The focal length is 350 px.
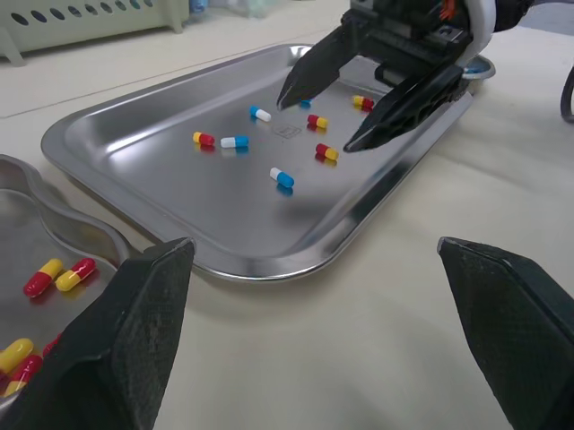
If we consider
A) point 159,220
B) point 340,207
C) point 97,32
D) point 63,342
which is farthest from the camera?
point 97,32

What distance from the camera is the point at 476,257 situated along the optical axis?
8.3 cm

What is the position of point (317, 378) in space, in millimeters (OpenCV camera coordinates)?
(12, 68, 146)

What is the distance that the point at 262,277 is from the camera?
0.146 m

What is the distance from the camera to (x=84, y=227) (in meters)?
0.175

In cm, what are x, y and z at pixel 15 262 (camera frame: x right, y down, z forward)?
(-14.3, 2.6, 18.2)

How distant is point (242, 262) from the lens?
0.153 meters

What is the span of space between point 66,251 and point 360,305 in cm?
15.7

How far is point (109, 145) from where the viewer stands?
0.264m

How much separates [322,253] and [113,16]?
0.463m

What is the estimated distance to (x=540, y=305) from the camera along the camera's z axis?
0.063 m

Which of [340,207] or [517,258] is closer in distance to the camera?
[517,258]

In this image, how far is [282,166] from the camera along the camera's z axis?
256 millimetres

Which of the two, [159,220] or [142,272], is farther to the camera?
[159,220]

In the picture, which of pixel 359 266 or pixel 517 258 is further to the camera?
pixel 359 266

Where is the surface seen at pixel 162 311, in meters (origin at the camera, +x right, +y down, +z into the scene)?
(-0.027, 0.021, 0.076)

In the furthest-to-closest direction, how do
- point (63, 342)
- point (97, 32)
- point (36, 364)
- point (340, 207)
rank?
point (97, 32) > point (340, 207) > point (36, 364) > point (63, 342)

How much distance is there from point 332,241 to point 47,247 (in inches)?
6.02

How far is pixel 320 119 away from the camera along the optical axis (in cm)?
29.7

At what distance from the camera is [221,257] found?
0.156 m

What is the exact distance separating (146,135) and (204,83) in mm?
76

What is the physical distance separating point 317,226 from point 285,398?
9.6 cm

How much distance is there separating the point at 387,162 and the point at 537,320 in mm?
207
